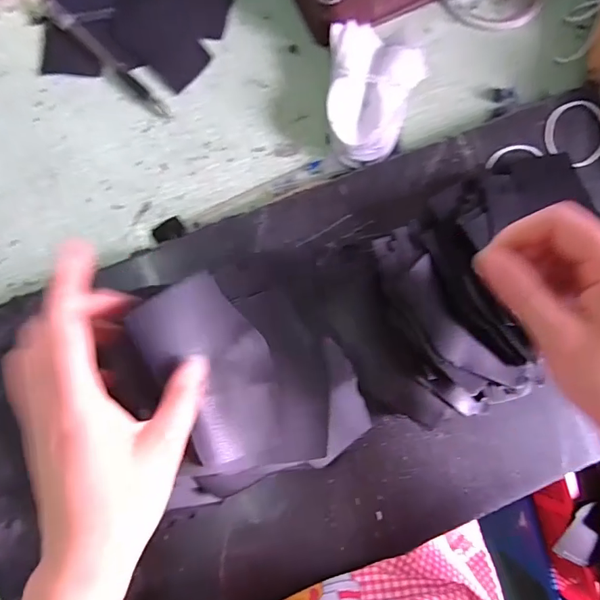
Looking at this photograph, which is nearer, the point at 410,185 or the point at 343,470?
the point at 343,470

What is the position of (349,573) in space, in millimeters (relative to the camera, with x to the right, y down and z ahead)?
(38, 209, 319)

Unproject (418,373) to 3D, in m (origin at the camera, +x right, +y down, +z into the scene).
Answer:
(0.088, 0.056, 0.331)

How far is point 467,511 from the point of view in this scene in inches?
13.78

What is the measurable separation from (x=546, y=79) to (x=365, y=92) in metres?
0.183

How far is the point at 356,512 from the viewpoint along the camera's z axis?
342mm

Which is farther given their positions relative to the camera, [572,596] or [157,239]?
[572,596]

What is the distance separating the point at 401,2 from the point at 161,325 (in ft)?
1.176

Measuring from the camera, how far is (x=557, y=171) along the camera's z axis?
1.315 feet

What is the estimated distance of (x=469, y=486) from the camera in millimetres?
353

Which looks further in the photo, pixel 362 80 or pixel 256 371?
pixel 362 80

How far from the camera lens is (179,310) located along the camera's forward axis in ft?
0.882

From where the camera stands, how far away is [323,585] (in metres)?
0.318

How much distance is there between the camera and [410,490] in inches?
13.72

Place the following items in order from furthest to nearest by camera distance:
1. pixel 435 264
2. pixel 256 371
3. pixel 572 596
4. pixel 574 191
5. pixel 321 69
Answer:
pixel 572 596, pixel 321 69, pixel 574 191, pixel 435 264, pixel 256 371

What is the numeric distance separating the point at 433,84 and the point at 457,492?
0.349 metres

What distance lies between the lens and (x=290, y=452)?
0.305 meters

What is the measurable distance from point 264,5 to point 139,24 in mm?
105

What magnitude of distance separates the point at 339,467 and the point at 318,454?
0.168ft

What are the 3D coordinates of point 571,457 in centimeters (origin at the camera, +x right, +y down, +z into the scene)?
(22.7, 13.2, 35.4)

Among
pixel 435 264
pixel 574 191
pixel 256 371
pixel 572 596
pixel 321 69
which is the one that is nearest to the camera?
pixel 256 371

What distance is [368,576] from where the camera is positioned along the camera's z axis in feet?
1.034

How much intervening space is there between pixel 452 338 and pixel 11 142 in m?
0.377
